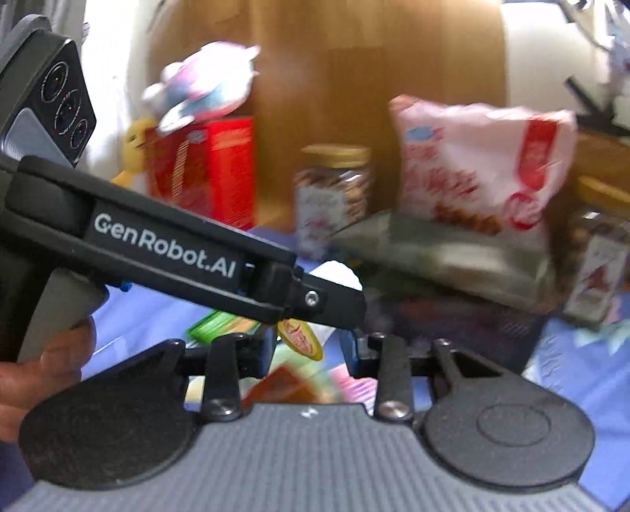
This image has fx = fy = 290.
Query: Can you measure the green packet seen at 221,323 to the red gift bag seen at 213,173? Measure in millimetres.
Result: approx 255 millimetres
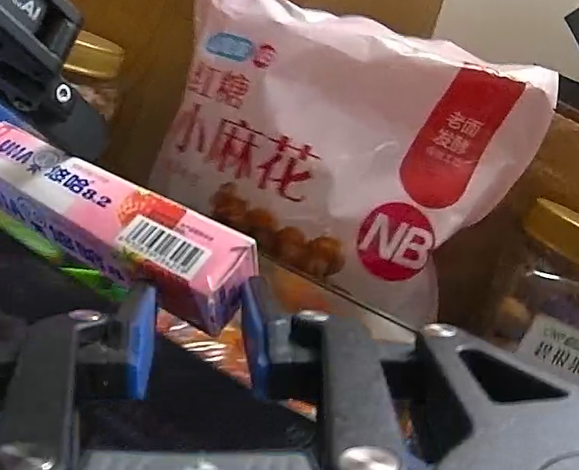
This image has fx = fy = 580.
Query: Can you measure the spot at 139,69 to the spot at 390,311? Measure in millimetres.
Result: approx 244 millimetres
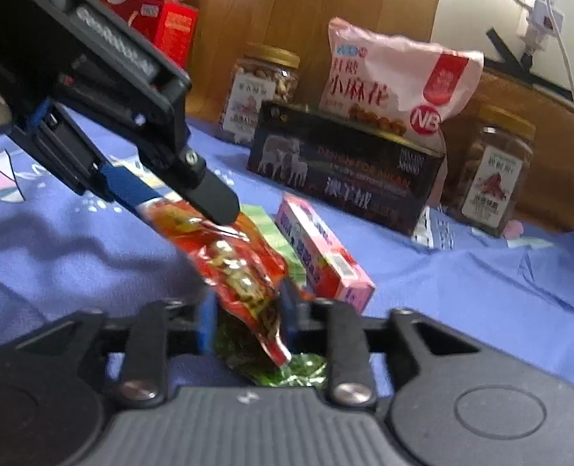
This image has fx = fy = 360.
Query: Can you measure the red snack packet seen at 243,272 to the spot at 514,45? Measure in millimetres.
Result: approx 575 millimetres
